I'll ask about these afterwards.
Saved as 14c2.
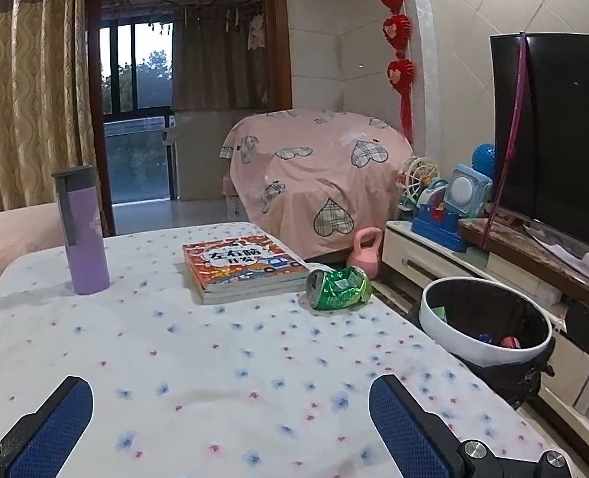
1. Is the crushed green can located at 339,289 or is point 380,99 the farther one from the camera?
Point 380,99.
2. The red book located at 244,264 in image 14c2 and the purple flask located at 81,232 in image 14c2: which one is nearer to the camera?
The purple flask.
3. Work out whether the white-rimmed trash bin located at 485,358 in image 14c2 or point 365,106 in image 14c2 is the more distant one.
Point 365,106 in image 14c2.
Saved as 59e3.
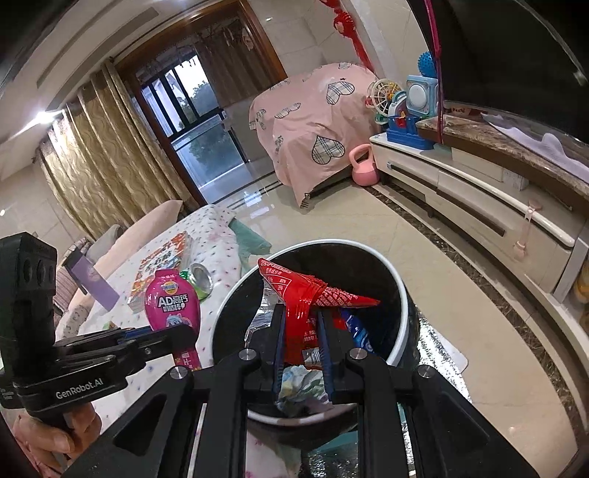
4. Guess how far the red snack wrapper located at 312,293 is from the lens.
11.3 cm.
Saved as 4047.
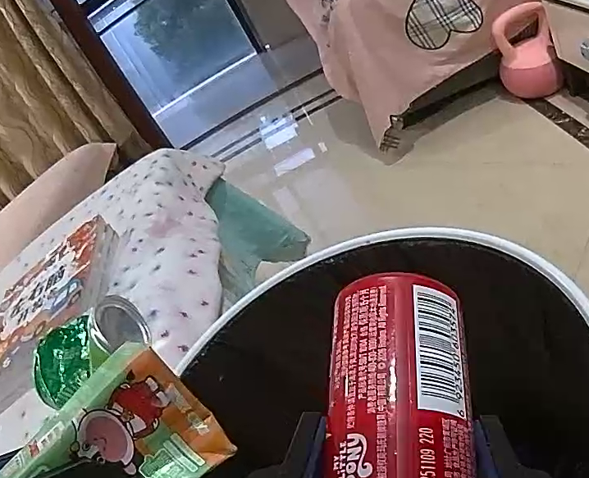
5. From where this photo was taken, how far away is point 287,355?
25.7 cm.
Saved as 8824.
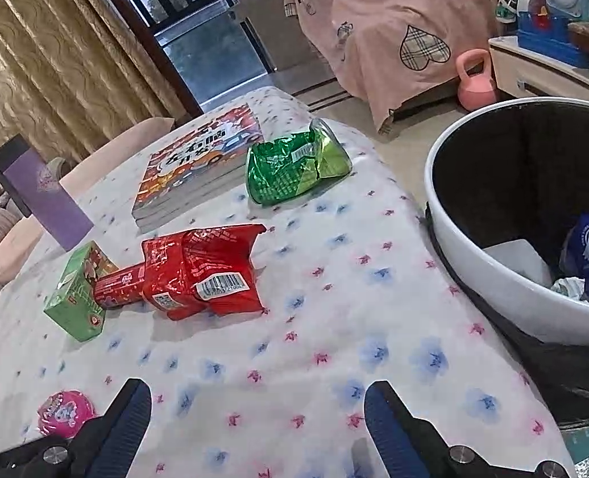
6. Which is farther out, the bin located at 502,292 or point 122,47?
Point 122,47.
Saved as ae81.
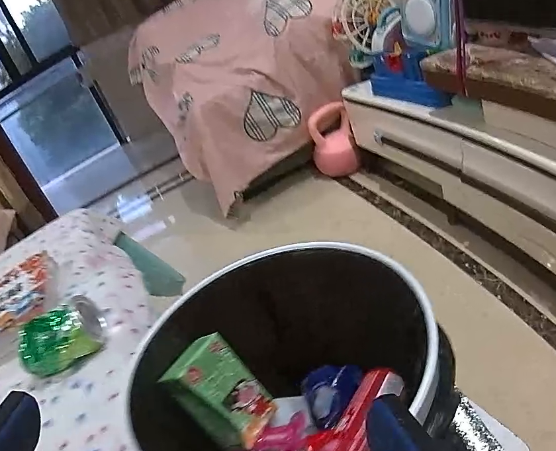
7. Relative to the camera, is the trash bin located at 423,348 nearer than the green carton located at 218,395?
Yes.
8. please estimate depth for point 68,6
287.3 cm.
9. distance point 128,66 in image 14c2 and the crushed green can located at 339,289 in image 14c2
391.3 cm.
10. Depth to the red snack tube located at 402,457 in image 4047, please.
9.4 cm.
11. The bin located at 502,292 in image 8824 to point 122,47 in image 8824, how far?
236.6 cm.
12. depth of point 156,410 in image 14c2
25.2 cm.
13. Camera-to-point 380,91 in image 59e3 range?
98.6 cm.
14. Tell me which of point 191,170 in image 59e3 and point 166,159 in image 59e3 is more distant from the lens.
Point 191,170 in image 59e3.
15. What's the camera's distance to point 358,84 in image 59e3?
106.3 cm.
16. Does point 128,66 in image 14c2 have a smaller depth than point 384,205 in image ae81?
No.
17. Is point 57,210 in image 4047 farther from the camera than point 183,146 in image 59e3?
No.
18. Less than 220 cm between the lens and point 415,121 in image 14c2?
Yes.
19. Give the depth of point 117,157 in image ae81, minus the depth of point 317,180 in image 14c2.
157.2 cm.
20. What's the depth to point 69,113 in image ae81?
334.5 cm.
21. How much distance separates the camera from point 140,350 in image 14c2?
33.2 cm.
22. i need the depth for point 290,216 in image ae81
142.1 cm.
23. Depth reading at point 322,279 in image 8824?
20.7 cm.
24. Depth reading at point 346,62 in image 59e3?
119.0 cm.
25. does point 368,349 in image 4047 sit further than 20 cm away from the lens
No.
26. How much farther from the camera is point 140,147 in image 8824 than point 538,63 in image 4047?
49.8 cm.
